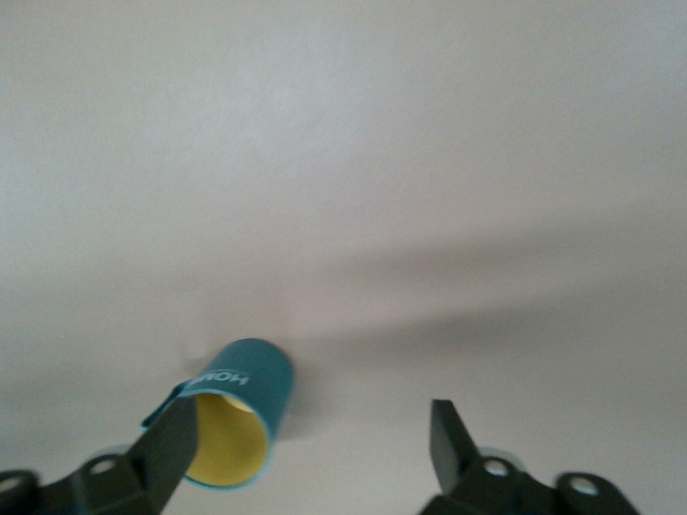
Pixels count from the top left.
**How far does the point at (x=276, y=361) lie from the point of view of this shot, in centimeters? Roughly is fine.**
36

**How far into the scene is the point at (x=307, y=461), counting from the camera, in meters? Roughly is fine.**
0.40

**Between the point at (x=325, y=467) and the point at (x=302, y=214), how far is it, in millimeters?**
245

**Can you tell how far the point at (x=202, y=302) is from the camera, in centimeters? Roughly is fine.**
37

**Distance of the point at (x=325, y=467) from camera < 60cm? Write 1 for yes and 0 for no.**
1

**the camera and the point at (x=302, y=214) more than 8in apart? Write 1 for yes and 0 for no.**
1

